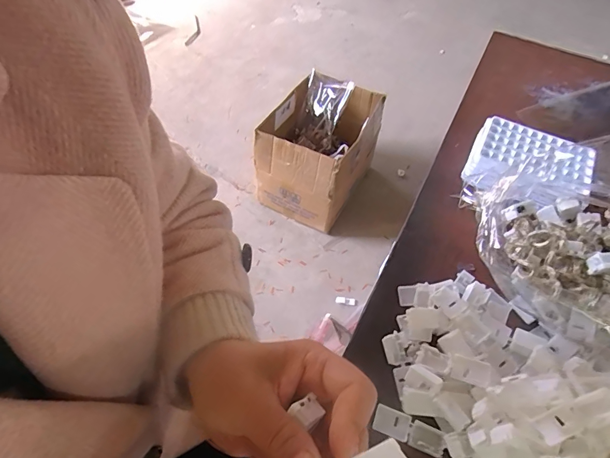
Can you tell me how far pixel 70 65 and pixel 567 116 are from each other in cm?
62.2

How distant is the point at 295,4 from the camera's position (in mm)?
2175

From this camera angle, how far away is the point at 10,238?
0.17 meters

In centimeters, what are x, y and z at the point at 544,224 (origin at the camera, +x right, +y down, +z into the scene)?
(23.5, -0.4, 38.5)

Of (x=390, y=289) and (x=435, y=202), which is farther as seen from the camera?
(x=435, y=202)

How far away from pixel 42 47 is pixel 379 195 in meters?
1.29

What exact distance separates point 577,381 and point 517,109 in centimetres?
40.2

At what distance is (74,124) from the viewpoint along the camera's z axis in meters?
0.21

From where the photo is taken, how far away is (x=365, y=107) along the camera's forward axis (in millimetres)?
1298

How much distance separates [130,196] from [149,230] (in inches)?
1.00

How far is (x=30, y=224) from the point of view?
18.6 centimetres

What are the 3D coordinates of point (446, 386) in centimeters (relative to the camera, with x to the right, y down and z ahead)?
(11.4, 12.7, 31.6)

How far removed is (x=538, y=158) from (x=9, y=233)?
49.4cm

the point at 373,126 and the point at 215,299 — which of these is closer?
the point at 215,299

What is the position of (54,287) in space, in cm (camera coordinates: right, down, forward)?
(-12.4, 2.9, 19.4)

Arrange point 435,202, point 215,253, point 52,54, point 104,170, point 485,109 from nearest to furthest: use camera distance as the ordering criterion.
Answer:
point 52,54, point 104,170, point 215,253, point 435,202, point 485,109

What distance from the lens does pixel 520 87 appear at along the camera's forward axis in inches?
23.60

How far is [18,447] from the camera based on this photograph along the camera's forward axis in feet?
0.57

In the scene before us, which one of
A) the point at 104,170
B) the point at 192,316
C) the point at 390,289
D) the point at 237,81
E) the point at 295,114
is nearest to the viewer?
the point at 104,170

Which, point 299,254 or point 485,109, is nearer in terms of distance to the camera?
point 485,109

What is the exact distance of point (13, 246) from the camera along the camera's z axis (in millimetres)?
176

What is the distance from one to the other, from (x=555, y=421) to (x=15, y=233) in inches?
13.58

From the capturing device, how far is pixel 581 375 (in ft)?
1.01
